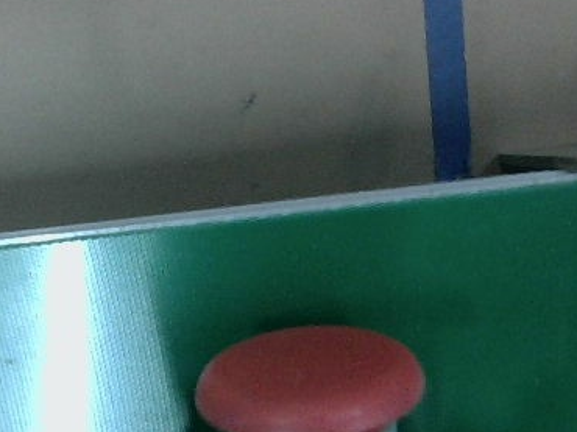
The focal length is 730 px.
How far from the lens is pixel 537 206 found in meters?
0.14

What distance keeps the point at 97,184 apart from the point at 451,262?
0.12 metres

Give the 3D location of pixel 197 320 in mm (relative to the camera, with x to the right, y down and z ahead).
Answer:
(-19, 21, 147)

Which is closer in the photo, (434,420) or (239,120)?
(434,420)

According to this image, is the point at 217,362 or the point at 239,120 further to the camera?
the point at 239,120

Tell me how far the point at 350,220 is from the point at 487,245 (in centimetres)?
2.7

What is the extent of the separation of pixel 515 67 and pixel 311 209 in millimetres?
95

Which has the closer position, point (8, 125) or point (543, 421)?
point (543, 421)

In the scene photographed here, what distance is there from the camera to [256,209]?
144 millimetres

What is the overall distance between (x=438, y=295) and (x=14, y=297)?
0.285ft

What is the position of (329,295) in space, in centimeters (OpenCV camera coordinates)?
(0.8, 1.6, 14.4)

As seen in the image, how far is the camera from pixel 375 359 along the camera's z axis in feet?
0.42

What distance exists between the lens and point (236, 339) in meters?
0.15

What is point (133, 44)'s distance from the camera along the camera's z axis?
212 mm

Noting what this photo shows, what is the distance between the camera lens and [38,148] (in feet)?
0.71

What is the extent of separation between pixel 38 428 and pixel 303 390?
66 mm

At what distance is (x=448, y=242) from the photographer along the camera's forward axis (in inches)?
5.57

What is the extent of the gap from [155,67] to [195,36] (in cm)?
1.5

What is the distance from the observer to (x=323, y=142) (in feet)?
0.69

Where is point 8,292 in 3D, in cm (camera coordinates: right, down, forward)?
(-5.9, 1.6, 14.8)

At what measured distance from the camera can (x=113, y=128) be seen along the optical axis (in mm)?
215
